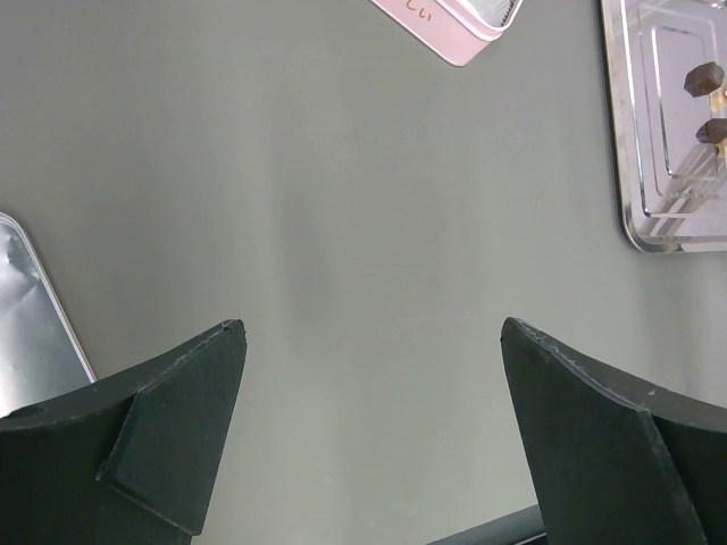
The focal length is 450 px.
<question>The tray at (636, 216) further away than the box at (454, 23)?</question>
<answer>yes</answer>
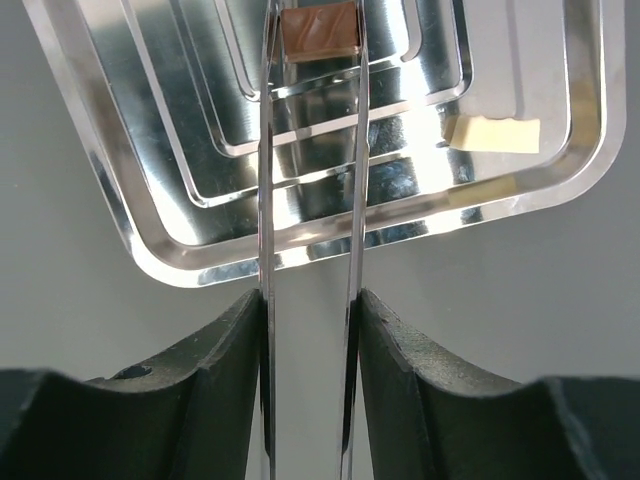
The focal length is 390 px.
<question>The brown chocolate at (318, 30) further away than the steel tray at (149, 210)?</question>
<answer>no</answer>
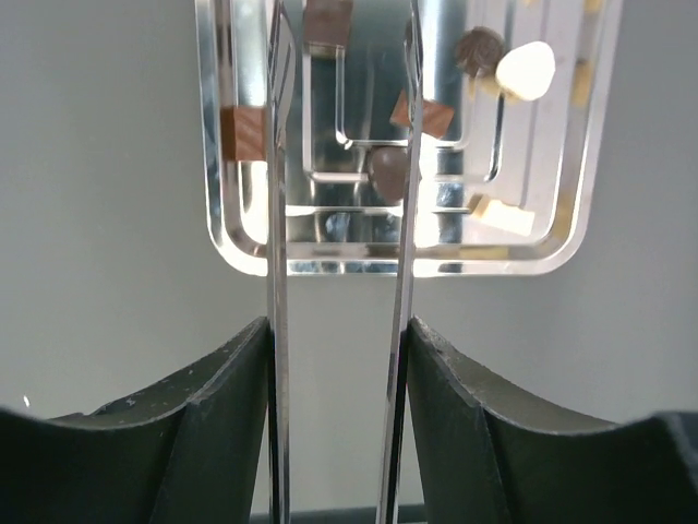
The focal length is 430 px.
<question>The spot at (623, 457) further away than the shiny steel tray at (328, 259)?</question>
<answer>no</answer>
